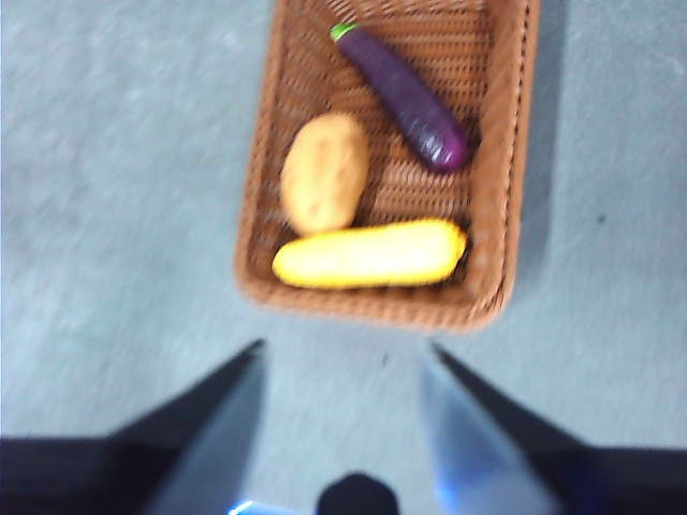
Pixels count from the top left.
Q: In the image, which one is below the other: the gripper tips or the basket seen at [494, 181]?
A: The gripper tips
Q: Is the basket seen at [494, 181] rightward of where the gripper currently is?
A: Yes
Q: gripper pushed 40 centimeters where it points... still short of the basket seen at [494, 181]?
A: No
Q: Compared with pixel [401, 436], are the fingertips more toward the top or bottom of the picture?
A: Top
